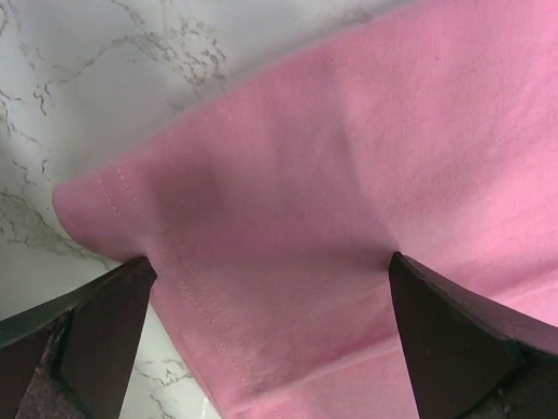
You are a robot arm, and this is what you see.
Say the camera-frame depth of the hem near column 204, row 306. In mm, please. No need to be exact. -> Roughly 160 mm.
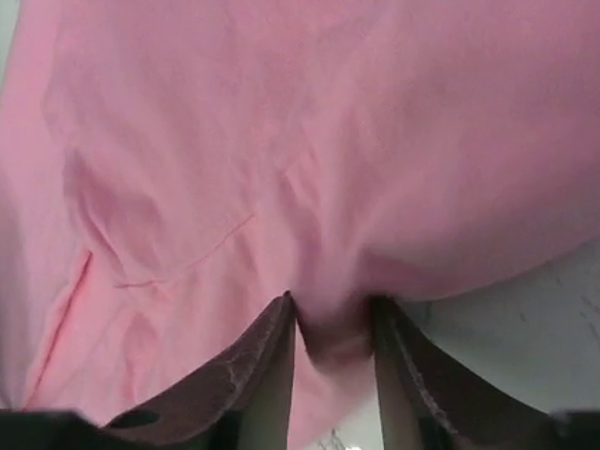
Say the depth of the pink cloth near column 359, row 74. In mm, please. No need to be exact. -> Roughly 135 mm.
